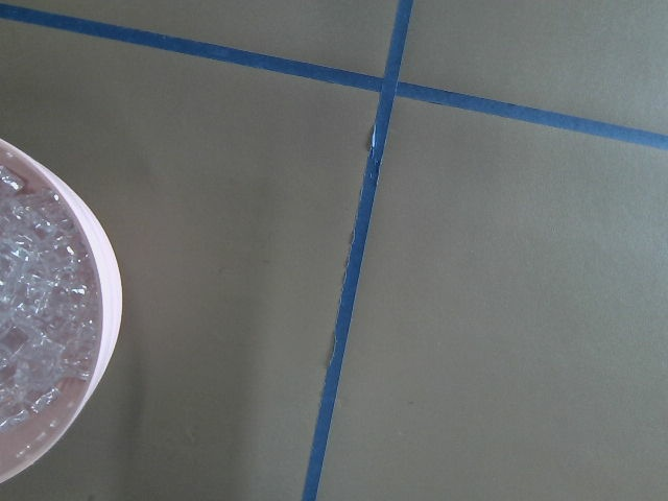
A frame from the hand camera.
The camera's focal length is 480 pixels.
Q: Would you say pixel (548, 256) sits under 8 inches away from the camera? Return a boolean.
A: False
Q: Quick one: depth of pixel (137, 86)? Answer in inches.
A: 13.4 inches.
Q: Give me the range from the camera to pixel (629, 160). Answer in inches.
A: 13.9 inches.
